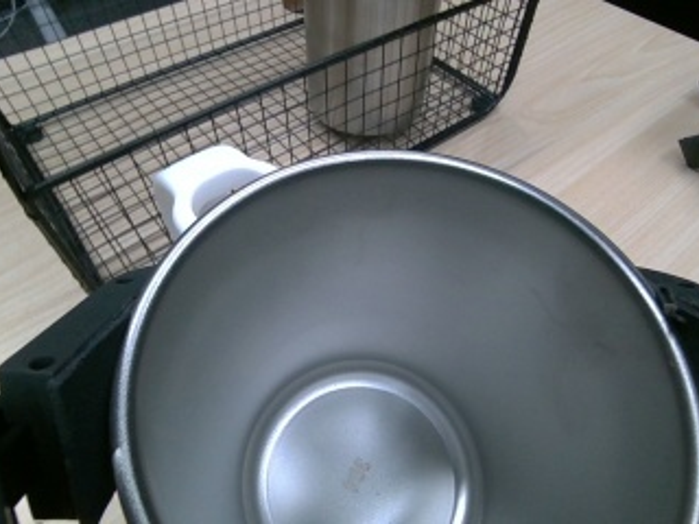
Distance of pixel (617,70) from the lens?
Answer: About 41.7cm from the camera.
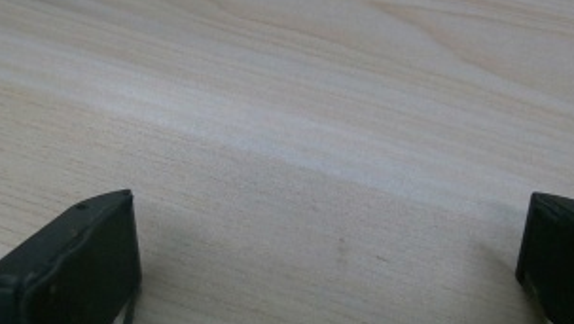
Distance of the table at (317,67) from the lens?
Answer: About 13.0cm from the camera.
